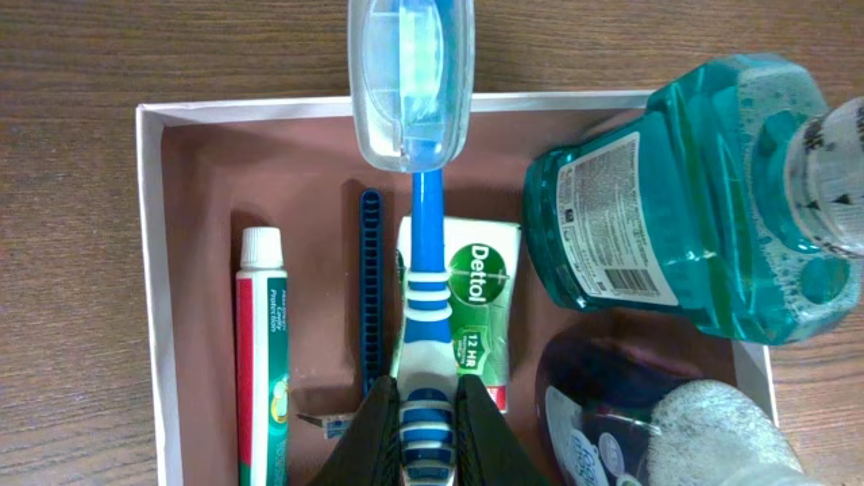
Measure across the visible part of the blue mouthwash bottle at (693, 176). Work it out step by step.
Real span ≈ 7.1 cm
Edge pixels: (693, 72), (693, 320)
Span in pixels = 320 - 72 = 248 px
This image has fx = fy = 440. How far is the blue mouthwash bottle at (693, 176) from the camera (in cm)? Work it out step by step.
Depth = focal length × real span / span in pixels = 440 × 7.1 / 248 = 12.6 cm
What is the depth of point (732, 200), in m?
0.11
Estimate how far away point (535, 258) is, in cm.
22.4
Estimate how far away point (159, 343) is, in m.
0.12
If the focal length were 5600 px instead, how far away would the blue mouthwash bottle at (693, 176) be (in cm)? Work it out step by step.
Depth = focal length × real span / span in pixels = 5600 × 7.1 / 248 = 160.3 cm
